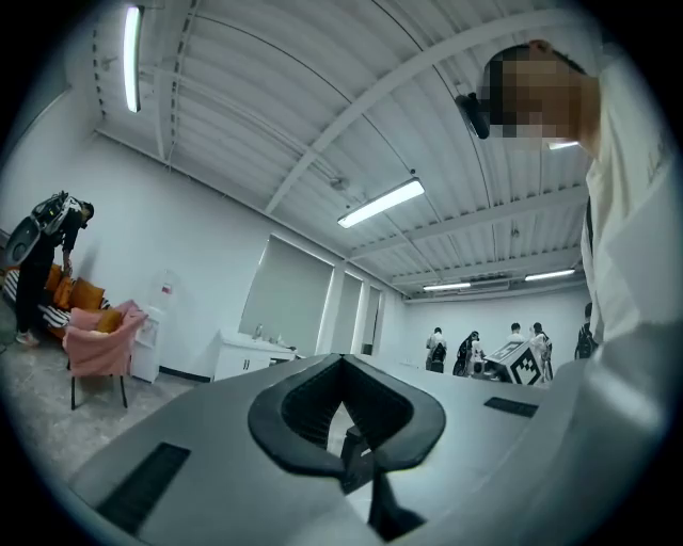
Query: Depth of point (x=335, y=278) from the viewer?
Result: About 3.61 m
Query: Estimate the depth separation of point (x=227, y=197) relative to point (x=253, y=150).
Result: About 0.63 m
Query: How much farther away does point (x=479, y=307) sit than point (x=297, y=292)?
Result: About 0.69 m
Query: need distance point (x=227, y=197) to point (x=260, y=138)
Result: About 1.29 m
